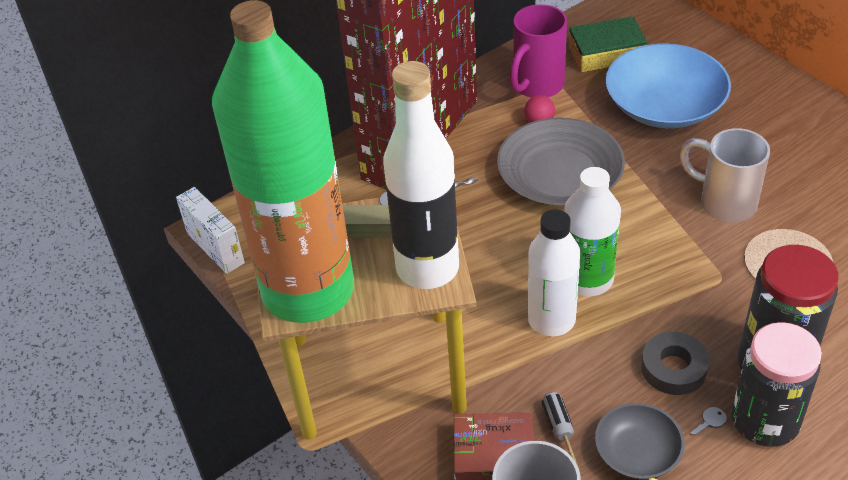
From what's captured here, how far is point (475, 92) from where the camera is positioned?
1492mm

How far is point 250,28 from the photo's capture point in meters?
0.82

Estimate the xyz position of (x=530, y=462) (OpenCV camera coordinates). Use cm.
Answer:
(10.0, 21.0, 106.7)

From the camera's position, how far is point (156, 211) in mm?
1704

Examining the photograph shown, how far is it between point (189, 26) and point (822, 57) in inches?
33.23

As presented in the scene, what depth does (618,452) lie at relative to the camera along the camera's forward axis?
3.708ft

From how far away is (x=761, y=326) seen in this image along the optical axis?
1.11 metres

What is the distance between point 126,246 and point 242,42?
3.086 feet

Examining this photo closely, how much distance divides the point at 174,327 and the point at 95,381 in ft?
1.96

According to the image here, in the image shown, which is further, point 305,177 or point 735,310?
point 735,310

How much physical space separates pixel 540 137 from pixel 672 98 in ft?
0.63

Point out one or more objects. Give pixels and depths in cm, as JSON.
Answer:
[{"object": "bowl", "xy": [639, 441], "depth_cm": 113.7}]

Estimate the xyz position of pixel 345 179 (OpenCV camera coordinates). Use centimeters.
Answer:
(-9.9, -7.6, 142.3)

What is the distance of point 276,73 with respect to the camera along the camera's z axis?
0.85 m

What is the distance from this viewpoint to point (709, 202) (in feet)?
4.38

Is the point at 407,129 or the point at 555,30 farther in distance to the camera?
the point at 555,30

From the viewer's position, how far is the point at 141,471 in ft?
7.32

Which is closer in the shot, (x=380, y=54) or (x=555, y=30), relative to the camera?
(x=380, y=54)
